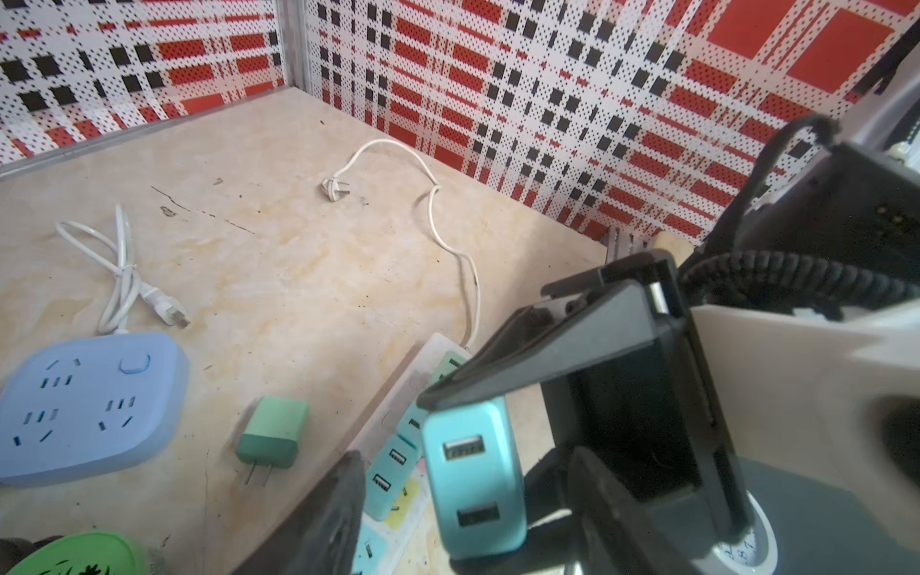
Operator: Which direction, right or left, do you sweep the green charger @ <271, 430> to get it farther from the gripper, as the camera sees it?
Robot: left
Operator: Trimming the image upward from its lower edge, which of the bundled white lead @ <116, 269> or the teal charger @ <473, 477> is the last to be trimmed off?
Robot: the bundled white lead
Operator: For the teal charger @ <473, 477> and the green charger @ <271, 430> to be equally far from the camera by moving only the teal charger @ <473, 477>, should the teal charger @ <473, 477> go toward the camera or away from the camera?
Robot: away from the camera
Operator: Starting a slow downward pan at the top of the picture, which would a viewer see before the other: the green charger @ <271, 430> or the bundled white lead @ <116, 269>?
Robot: the bundled white lead
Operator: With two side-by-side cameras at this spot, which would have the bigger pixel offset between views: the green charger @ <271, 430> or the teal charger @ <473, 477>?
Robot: the teal charger
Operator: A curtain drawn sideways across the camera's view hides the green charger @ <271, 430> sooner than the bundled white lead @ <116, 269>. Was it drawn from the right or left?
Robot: right
